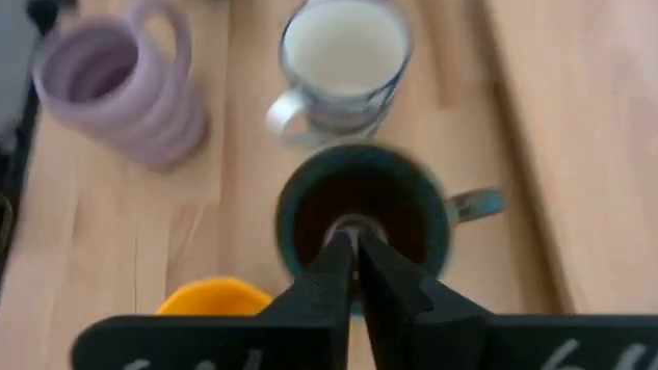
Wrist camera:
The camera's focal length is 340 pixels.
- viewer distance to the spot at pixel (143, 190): 31.1 centimetres
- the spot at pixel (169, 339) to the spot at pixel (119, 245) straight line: 31.7 centimetres
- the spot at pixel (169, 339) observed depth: 3.4 centimetres
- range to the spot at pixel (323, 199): 14.5 centimetres
